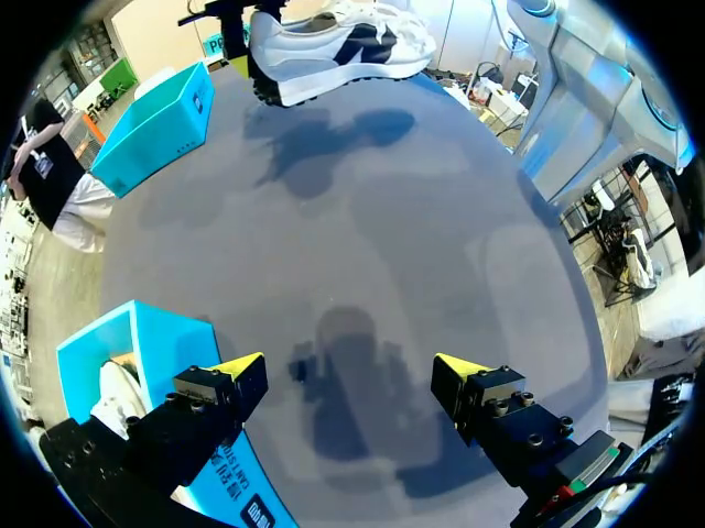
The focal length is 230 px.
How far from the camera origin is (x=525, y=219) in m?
0.327

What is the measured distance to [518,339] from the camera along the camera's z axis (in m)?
0.261

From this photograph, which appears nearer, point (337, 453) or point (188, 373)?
point (188, 373)

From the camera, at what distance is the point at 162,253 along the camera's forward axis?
0.308 metres

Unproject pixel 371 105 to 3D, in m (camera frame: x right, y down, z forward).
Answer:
(0.047, -0.367, 0.424)

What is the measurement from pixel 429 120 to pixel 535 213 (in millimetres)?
294

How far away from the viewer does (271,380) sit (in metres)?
0.250

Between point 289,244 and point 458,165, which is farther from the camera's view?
point 458,165

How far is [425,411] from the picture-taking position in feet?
0.775

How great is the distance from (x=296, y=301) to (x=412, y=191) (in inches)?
9.27

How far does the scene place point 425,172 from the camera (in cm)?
35.3

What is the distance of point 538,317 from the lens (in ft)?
0.887

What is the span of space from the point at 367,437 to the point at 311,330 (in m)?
0.152

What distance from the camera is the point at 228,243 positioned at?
311 mm

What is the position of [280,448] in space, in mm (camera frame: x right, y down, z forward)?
(-88, 224, 218)

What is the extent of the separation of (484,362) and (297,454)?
0.267 m

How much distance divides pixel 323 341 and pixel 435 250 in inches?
7.53

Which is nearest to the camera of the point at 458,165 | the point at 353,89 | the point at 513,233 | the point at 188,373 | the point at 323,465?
the point at 188,373

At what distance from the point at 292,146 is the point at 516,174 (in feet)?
1.475

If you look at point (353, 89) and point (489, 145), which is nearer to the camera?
point (489, 145)

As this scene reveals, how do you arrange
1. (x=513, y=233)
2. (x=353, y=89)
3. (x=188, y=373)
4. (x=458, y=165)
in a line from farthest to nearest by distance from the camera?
(x=353, y=89), (x=458, y=165), (x=513, y=233), (x=188, y=373)

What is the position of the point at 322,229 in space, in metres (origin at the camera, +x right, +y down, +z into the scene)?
(-0.039, -0.055, 0.316)

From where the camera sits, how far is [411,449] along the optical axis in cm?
21.9
